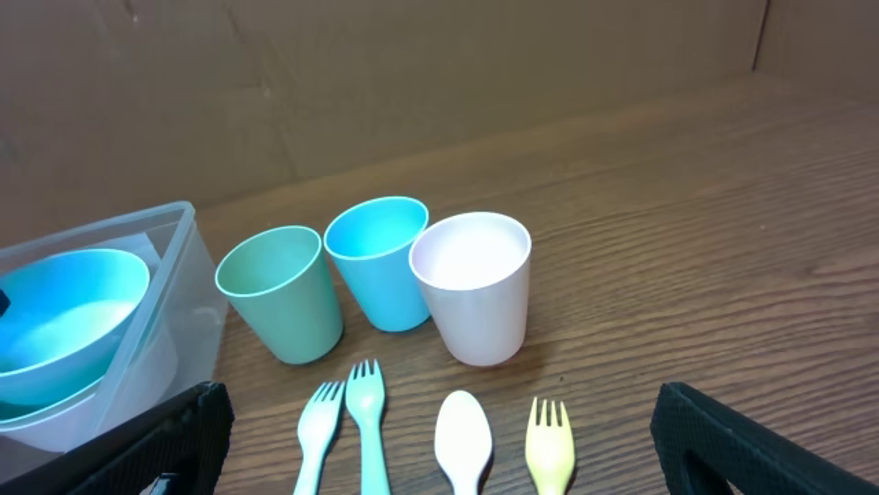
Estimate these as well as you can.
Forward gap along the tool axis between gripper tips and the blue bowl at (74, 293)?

22.9 cm

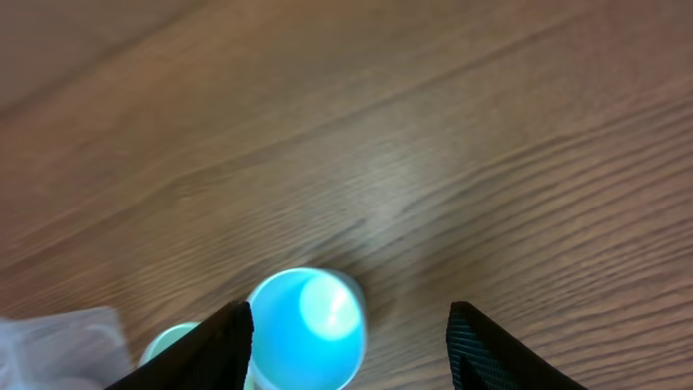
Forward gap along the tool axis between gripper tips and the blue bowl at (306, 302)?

12.9 cm

